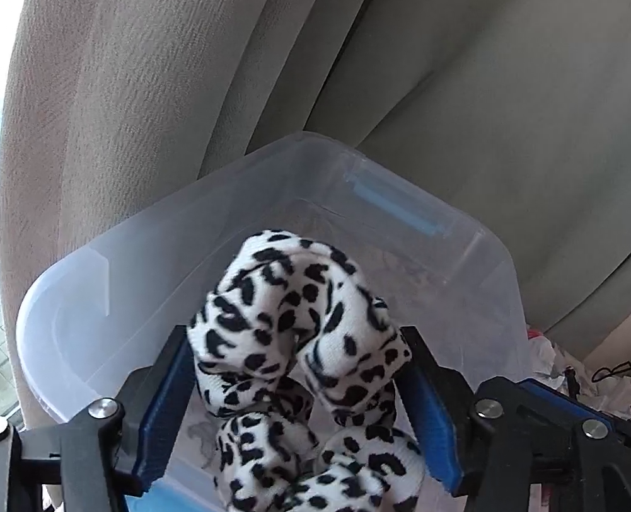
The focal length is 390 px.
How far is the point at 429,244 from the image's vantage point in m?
0.326

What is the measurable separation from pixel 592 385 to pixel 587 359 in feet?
0.183

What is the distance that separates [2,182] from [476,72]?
1.395ft

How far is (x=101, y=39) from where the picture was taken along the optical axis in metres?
0.113

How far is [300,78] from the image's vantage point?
0.394m

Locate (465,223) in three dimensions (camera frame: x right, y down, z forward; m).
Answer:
(0.126, -0.025, 0.307)

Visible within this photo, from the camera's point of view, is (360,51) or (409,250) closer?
(409,250)

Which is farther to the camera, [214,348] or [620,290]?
[620,290]

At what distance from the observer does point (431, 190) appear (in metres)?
0.465

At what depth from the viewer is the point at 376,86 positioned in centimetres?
41.2

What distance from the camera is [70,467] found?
0.055 metres

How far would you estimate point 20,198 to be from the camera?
137 millimetres

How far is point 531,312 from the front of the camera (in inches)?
20.03

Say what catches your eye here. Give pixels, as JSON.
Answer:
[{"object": "leopard-print scrunchie", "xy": [304, 406]}]

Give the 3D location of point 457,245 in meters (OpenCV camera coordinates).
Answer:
(0.120, -0.008, 0.314)

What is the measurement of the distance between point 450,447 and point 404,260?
272mm

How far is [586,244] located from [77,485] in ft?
1.771

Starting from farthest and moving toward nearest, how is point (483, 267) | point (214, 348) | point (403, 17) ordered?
point (403, 17), point (483, 267), point (214, 348)
